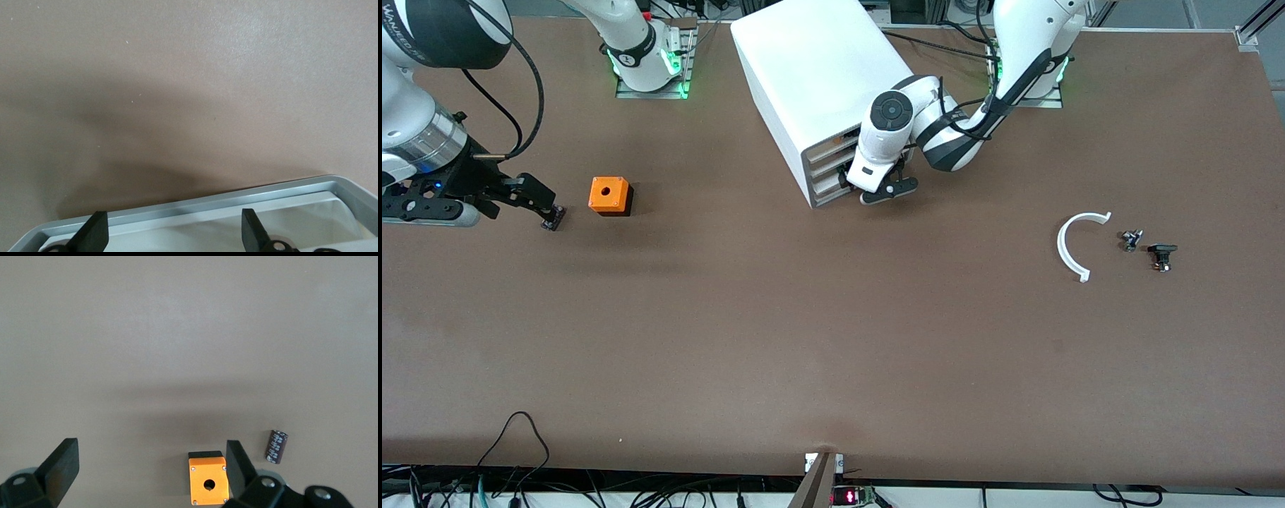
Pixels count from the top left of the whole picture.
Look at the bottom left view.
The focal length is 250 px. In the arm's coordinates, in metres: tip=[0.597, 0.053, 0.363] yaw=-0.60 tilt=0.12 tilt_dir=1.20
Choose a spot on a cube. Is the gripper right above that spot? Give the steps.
Cube: pixel (207, 481)
Going straight down, the gripper lands at: (169, 382)
Offset right in the picture ~ 0.073 m
Offset up in the picture ~ -0.192 m
Picture right, in the arm's axes = (cos(yaw), sin(yaw)) = (cos(-0.60), sin(-0.60)) = (0.825, -0.565)
Picture up, in the arm's axes = (-sin(yaw), cos(yaw)) = (0.565, 0.825)
Move = offset right * picture right + offset up * picture up = 0.073 * (0.825, -0.565) + (-0.192) * (0.565, 0.825) = (-0.048, -0.200) m
Target = tip + move = (0.597, 0.053) + (-0.048, -0.200) = (0.549, -0.147) m
Length of the move = sqrt((-0.048)**2 + (-0.200)**2) = 0.206 m
Lined up (within 0.02 m)? 0.206 >= 0.02, so no
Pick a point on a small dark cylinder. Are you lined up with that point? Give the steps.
Small dark cylinder: pixel (277, 446)
Going straight down, the gripper lands at: (169, 382)
Offset right in the picture ~ 0.216 m
Offset up in the picture ~ -0.128 m
Picture right, in the arm's axes = (cos(yaw), sin(yaw)) = (cos(-0.60), sin(-0.60)) = (0.825, -0.565)
Picture up, in the arm's axes = (-sin(yaw), cos(yaw)) = (0.565, 0.825)
Move = offset right * picture right + offset up * picture up = 0.216 * (0.825, -0.565) + (-0.128) * (0.565, 0.825) = (0.106, -0.228) m
Target = tip + move = (0.597, 0.053) + (0.106, -0.228) = (0.703, -0.175) m
Length of the move = sqrt(0.106**2 + (-0.228)**2) = 0.251 m
Lined up (within 0.02 m)? 0.251 >= 0.02, so no
